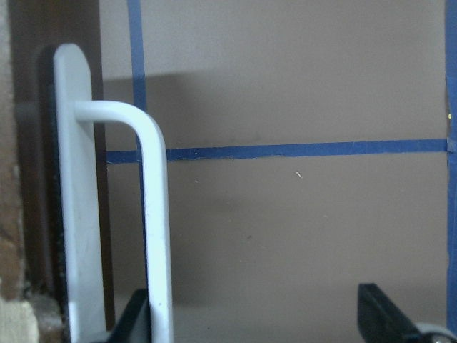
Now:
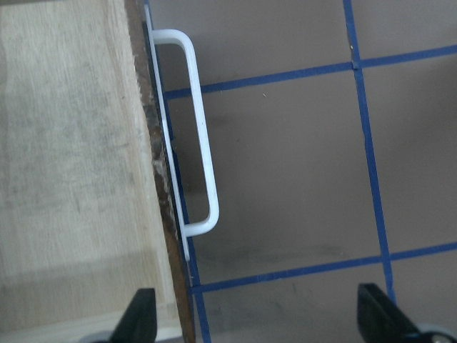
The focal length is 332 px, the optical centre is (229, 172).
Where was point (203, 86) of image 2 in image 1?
[207, 149]
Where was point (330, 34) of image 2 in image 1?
[418, 92]
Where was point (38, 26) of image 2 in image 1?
out of view
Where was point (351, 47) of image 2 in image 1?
[449, 116]
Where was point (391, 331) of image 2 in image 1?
on the gripper
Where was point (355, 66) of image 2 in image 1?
[450, 148]
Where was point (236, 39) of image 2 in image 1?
[266, 83]
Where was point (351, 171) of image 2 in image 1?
[419, 309]
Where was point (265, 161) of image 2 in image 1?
[287, 274]
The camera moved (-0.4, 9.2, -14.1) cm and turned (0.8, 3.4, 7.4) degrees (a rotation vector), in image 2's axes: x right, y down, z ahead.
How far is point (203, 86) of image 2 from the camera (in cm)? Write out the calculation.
Same point in image 1: (207, 149)
Lens distortion: small
With the camera's turn undone = (207, 149) rotated by (-0.8, -3.4, -7.4) degrees = (185, 158)
Parallax in y = 158 − 86 = 72 px
Pixels from centre = 158 − 172 = -14 px
Depth = (focal length × move down − pixels from centre × move ahead) ÷ parallax = (332 × 9.2 − (-14) × (-14.1)) ÷ 72 = (3054.4 − 197.4) ÷ 72 = 2857 ÷ 72 = 39.7 cm
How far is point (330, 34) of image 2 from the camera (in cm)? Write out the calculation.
Same point in image 1: (418, 92)
Lens distortion: small
With the camera's turn undone = (418, 92) rotated by (-0.8, -3.4, -7.4) degrees = (381, 78)
Parallax in x = 381 − 330 = 51 px
Pixels from centre = 381 − 229 = 152 px
Depth = (focal length × move right − pixels from centre × move ahead) ÷ parallax = (332 × (-0.4) − 152 × (-14.1)) ÷ 51 = (-132.8 − (-2143.2)) ÷ 51 = 2010.4 ÷ 51 = 39.4 cm
